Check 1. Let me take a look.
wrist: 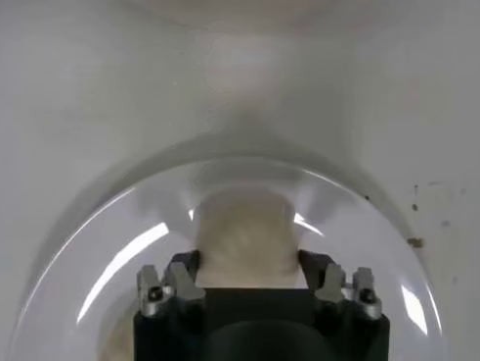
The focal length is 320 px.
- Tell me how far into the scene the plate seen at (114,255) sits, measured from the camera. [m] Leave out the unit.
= 0.226
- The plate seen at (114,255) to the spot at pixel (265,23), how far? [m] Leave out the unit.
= 0.212
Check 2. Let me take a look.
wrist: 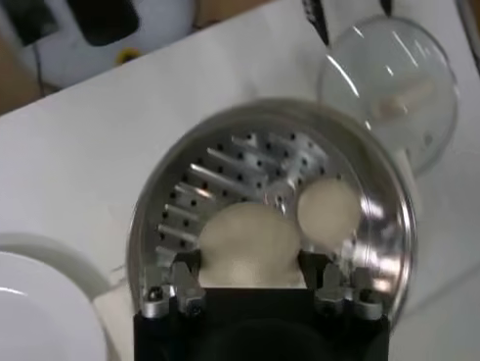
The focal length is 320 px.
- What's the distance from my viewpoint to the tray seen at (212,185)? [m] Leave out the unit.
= 0.362
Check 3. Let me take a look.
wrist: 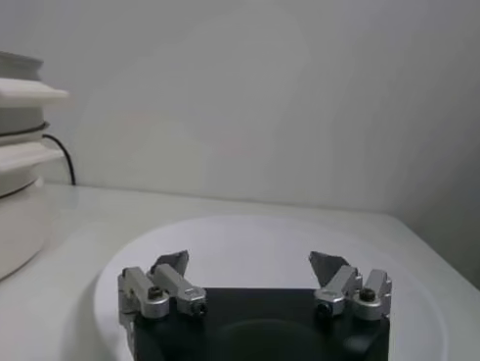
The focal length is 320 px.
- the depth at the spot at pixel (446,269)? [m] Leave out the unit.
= 0.419
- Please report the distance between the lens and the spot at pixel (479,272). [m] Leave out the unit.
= 0.613
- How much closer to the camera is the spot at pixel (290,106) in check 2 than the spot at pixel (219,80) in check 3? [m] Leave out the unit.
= 0.247
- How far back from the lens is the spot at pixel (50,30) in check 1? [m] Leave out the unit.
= 0.241
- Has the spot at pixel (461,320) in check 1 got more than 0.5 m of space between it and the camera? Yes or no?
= no
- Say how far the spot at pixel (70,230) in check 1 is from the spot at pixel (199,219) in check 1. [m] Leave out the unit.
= 0.098
